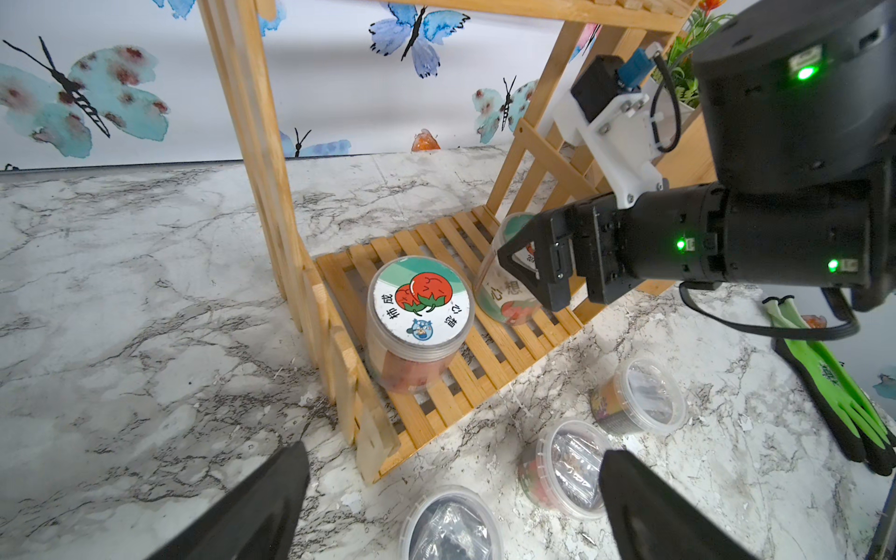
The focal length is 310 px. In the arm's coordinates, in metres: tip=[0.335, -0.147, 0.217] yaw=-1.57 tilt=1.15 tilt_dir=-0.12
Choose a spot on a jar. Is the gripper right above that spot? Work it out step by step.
Jar: at (421, 313)
Spot straight below the gripper: (386, 516)
Gap right in the picture: about 0.002 m
Gap up in the picture: about 0.108 m
Picture right, in the arm's axes = (cos(yaw), sin(yaw)) = (cos(-1.57), sin(-1.57)) = (0.001, -1.000)
Picture up, in the arm's axes = (-sin(yaw), cos(yaw)) = (1.000, 0.001)
Move = gap right * picture right + gap up * picture up = 0.002 * (0.001, -1.000) + 0.108 * (1.000, 0.001) = (0.108, -0.002) m
New position = tip + move = (0.335, -0.147) + (0.108, -0.002) = (0.443, -0.149) m
Distance to move = sqrt(0.108^2 + (-0.002)^2) = 0.108 m
Lined up (within 0.02 m)? 0.108 >= 0.02, so no
